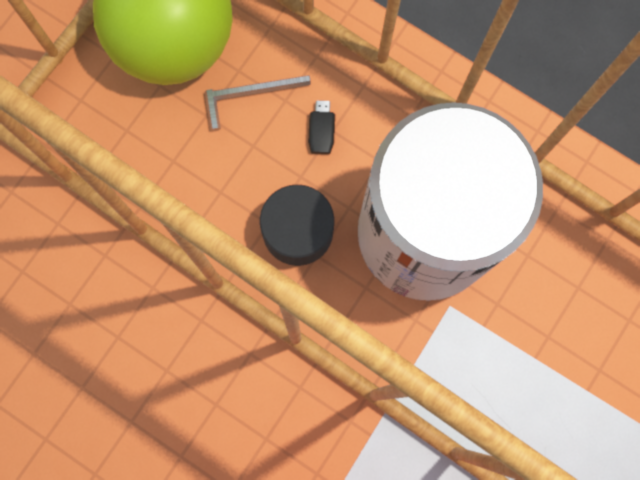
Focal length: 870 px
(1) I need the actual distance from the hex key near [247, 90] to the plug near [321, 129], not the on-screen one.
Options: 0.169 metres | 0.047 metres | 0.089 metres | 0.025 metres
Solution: 0.047 metres
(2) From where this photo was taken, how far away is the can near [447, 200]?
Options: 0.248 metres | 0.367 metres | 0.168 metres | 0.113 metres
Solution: 0.367 metres
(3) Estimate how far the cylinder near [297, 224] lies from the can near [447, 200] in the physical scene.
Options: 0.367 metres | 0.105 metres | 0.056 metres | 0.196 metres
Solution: 0.105 metres
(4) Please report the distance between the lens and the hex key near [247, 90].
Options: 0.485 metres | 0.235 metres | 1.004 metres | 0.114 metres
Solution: 0.485 metres
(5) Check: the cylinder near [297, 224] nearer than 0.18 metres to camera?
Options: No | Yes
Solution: No
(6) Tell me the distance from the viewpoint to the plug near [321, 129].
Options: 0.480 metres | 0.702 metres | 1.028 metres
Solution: 0.480 metres
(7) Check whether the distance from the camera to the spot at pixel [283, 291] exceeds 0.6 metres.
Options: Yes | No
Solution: No
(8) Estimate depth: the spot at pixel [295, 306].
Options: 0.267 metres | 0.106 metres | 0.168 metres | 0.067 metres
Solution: 0.267 metres
